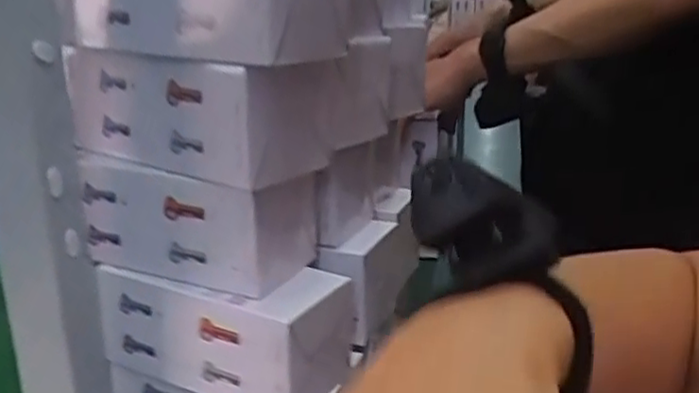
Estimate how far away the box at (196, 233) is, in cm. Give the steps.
Endpoints: (84, 215), (315, 239)
Physical size ≈ 15.7 cm
Size in the image = sqrt((315 - 84)^2 + (239 - 215)^2) = 232 px
Focal length ≈ 710 px
Distance = focal length * physical size / size in the image = 710 * 15.7 / 232 = 48.0 cm
